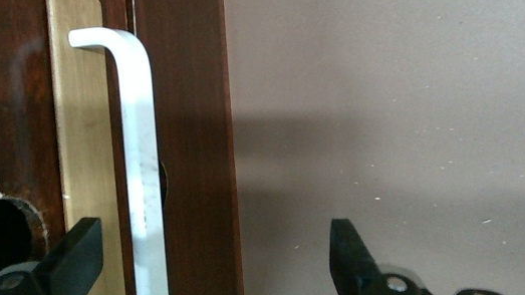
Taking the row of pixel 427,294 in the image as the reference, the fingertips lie above it.
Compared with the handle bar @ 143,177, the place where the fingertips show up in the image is lower.
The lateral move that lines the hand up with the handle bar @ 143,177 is 29 mm to the left.
